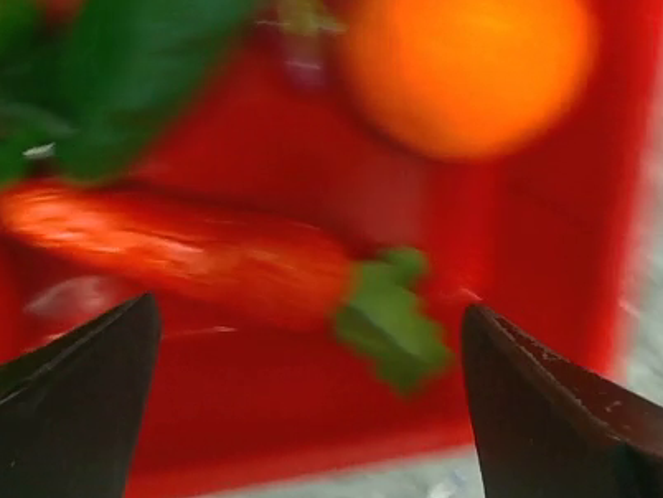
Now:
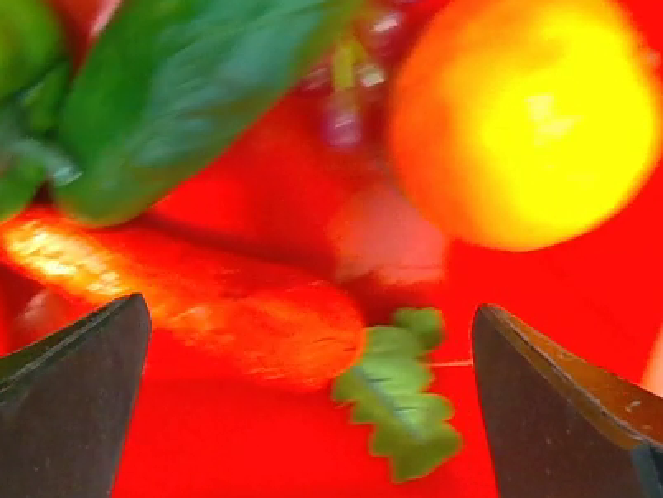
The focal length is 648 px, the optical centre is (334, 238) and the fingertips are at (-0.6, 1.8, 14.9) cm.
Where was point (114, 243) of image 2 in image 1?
[112, 206]
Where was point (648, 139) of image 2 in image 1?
[579, 33]
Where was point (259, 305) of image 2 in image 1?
[253, 254]
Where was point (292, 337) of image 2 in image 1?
[287, 280]
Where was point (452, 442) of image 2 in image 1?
[445, 360]
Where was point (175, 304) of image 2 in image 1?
[176, 258]
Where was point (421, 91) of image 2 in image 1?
[371, 27]
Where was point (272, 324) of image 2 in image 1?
[268, 269]
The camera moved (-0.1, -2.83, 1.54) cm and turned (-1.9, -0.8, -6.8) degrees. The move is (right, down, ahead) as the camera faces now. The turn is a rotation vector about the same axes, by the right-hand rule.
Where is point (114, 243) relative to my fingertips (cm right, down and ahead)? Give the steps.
Match in image 1: (112, 206)
Lens distortion: small
Without the rotation = (112, 206) rotated by (1.9, 0.8, 6.8) degrees = (128, 159)
Parallax in y = 159 - 243 = -84 px
Pixels from centre = 159 - 238 = -79 px
Depth = (focal length * move down - pixels from centre * move ahead) / parallax = (648 * (-2.83) - (-79) * 1.54) / (-84) = (-1833.84 - (-121.66)) / (-84) = -1712.18 / (-84) = 20.4 cm
Right of the camera = (x - centre x) * depth / focal length = (114 - 334) * 20.4 / 648 = -6.9 cm
Down from the camera = (y - centre y) * depth / focal length = (243 - 238) * 20.4 / 648 = 0.2 cm
From the fingertips = (right, down, depth) - fingertips = (-6.9, 0.2, 20.4) - (-0.6, 1.8, 14.9) = (-6.3, -1.6, 5.5) cm
Between the fingers? no
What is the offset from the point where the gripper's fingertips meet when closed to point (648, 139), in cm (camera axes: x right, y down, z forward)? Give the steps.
Match in image 1: (579, 33)
Lens distortion: small
Without the rotation = (579, 33) rotated by (1.9, 0.8, 6.8) degrees = (616, 40)
Parallax in y = 40 - 139 = -99 px
Pixels from centre = 40 - 238 = -198 px
Depth = (focal length * move down - pixels from centre * move ahead) / parallax = (648 * (-2.83) - (-198) * 1.54) / (-99) = (-1833.84 - (-304.92)) / (-99) = -1528.92 / (-99) = 15.4 cm
Right of the camera = (x - centre x) * depth / focal length = (648 - 334) * 15.4 / 648 = 7.5 cm
Down from the camera = (y - centre y) * depth / focal length = (139 - 238) * 15.4 / 648 = -2.4 cm
From the fingertips = (right, down, depth) - fingertips = (7.5, -2.4, 15.4) - (-0.6, 1.8, 14.9) = (8.1, -4.2, 0.5) cm
Between the fingers? no
